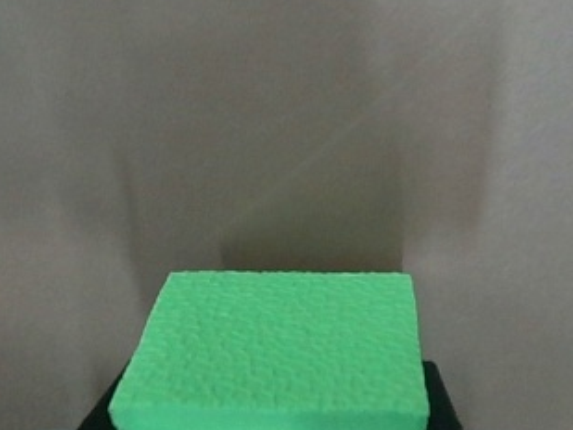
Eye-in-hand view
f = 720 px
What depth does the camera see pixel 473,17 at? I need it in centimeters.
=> 16.3
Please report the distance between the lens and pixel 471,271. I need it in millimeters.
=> 185
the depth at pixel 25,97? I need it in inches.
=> 7.1
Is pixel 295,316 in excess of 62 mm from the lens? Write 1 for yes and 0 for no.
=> 1
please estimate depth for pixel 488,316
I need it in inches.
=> 7.4
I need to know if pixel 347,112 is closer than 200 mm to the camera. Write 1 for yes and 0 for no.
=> 1
